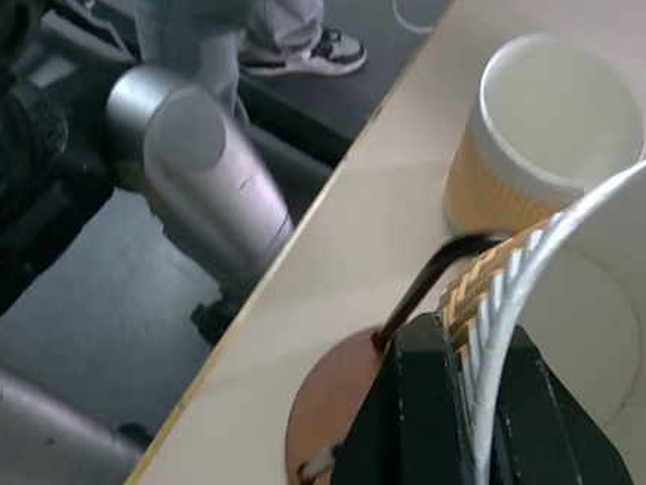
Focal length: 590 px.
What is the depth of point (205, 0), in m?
0.738
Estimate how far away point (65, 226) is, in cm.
36.2
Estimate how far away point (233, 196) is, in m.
0.465
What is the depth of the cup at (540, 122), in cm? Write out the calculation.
True span ≈ 8.8 cm
Edges: (448, 181), (617, 74)
Span in pixels = √((617 - 448)² + (181 - 74)²) = 200 px
Distance from the camera = focal length · true span / span in pixels = 590 · 8.8 / 200 = 26.0 cm
